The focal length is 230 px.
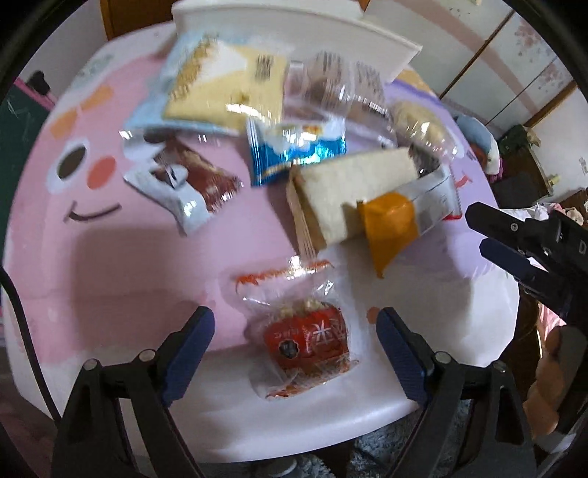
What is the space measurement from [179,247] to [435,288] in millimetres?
207

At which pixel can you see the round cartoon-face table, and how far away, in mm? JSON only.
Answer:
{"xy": [121, 254], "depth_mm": 127}

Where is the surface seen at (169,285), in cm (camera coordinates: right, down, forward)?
(-7.9, 2.3, 13.0)

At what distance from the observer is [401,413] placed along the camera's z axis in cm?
13.2

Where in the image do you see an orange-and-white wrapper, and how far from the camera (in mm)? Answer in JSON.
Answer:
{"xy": [392, 223], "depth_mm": 141}

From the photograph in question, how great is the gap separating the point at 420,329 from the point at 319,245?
0.110 metres

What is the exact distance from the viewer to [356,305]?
0.151m

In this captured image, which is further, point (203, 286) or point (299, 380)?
point (203, 286)

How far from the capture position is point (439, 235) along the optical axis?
185mm

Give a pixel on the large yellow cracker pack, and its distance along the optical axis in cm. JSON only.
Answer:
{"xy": [224, 88], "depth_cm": 13.8}

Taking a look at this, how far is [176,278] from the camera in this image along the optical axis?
0.132 m

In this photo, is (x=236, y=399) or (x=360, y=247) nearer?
(x=236, y=399)

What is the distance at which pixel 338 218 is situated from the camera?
5.85 inches

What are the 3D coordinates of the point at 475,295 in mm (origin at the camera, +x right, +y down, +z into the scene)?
(195, 49, 179)

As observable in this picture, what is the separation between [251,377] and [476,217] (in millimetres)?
177

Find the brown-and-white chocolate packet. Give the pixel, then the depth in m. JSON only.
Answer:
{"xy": [183, 184], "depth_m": 0.132}

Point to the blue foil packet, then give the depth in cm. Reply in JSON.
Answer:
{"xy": [294, 150], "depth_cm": 14.8}

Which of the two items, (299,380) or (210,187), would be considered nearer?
(299,380)

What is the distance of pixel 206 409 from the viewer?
0.110 m

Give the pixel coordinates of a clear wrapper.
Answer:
(307, 342)

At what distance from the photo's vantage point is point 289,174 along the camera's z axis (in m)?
0.152

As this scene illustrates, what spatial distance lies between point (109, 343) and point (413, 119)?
320 millimetres

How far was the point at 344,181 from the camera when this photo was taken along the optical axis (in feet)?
0.475
